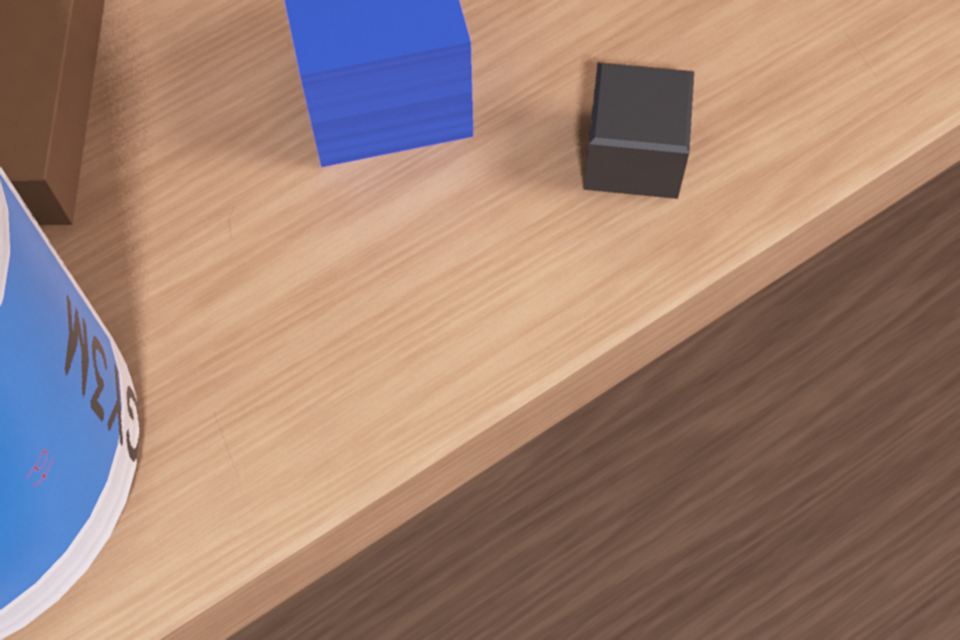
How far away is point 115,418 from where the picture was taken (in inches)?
9.77

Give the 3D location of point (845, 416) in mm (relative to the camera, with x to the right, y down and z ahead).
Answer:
(344, 91, 1230)

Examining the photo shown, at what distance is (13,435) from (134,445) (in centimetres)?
5.7

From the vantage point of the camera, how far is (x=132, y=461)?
0.26 meters

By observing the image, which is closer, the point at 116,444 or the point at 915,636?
the point at 116,444

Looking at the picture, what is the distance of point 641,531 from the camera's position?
1.19 meters

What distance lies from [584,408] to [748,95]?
0.94 meters

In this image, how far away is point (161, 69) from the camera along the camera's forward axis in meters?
0.31

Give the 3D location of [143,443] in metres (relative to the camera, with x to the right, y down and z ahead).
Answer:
(-0.070, 0.026, 0.271)

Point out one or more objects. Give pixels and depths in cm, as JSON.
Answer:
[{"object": "block", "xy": [382, 74], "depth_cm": 27.2}]

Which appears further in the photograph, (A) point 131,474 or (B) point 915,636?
(B) point 915,636

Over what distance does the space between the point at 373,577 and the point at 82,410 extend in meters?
0.97

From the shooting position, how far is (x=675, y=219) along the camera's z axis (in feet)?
0.96

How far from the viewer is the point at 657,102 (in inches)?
10.99

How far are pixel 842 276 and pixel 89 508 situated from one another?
113.7 centimetres

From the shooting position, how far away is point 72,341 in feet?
0.73

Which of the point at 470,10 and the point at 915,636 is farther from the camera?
the point at 915,636

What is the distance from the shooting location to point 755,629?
45.20 inches
